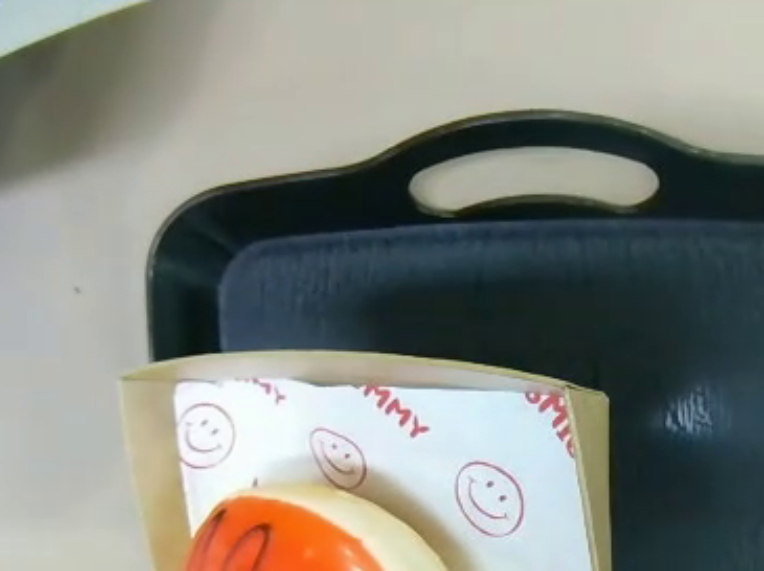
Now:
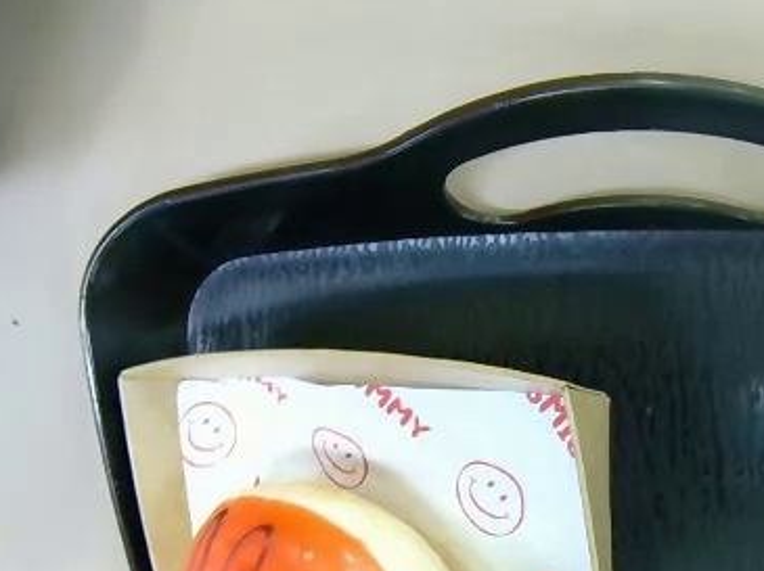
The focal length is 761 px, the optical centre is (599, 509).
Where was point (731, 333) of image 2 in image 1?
[605, 289]
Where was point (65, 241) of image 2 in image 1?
[127, 225]
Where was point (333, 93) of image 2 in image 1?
[337, 127]
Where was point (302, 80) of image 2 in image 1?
[316, 117]
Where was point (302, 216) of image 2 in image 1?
[313, 206]
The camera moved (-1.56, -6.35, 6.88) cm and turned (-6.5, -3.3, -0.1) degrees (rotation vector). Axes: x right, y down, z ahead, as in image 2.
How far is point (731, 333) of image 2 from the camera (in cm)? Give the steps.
Same point in image 1: (605, 289)
Lens distortion: small
Corrected for the turn = (605, 289) rotated by (6.5, 3.3, 0.1) degrees = (651, 191)
Shift in y = 191 - 333 = -142 px
Pixels from centre = 191 - 509 = -318 px
Depth = (focal length × move down - pixels from centre × move ahead) / shift = (761 × (-6.35) - (-318) × 6.88) / (-142) = (-4832.35 - (-2187.84)) / (-142) = -2644.51 / (-142) = 18.6 cm
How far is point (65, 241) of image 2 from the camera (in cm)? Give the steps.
Same point in image 1: (127, 225)
Lens distortion: too large to triangulate
Estimated depth ≈ 18.2 cm
